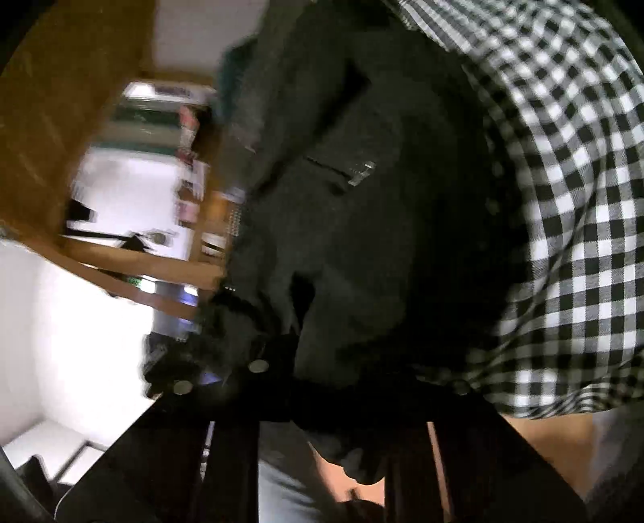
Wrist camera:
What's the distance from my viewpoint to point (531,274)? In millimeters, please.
80 mm

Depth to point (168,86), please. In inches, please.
41.1 in

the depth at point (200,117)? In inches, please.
48.0 in

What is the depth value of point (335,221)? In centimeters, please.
18.4 cm

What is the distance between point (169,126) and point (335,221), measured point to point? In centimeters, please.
229.4 cm

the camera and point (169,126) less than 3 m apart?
yes

